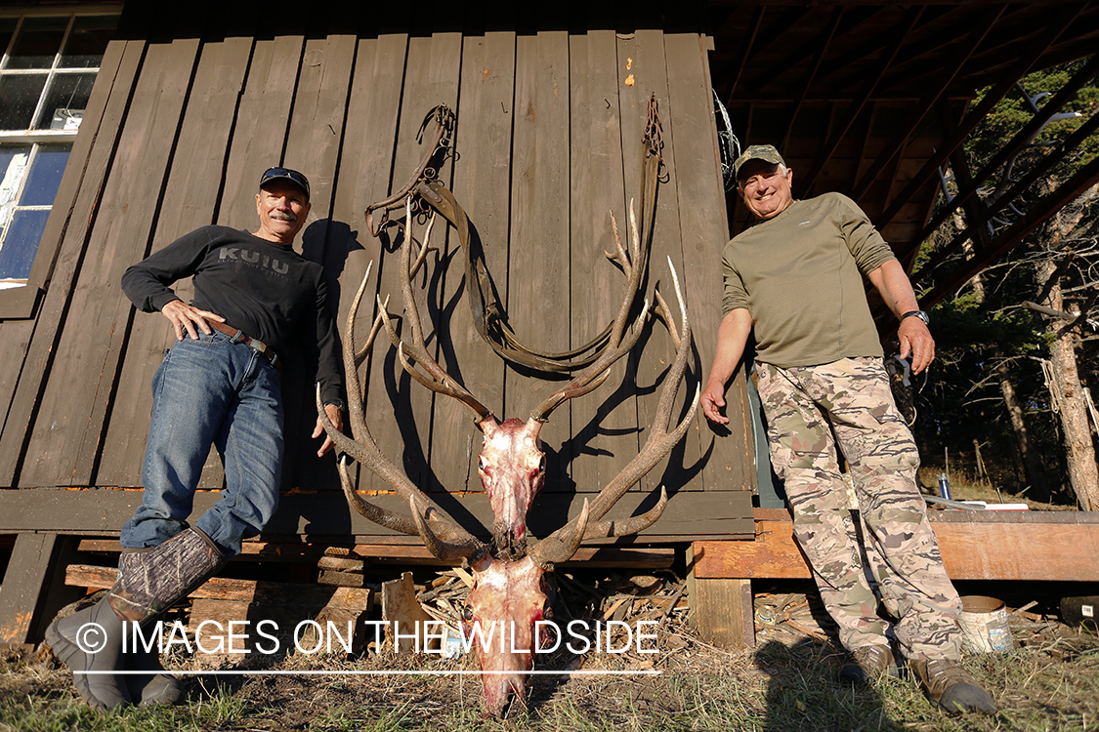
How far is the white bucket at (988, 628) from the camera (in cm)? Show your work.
Edge pixels: (985, 596), (985, 652)
True span: about 29.4 cm
Span in pixels = 652 - 596 = 56 px
Focal length: about 550 px
Depth = focal length * true span / span in pixels = 550 * 29.4 / 56 = 288.8 cm
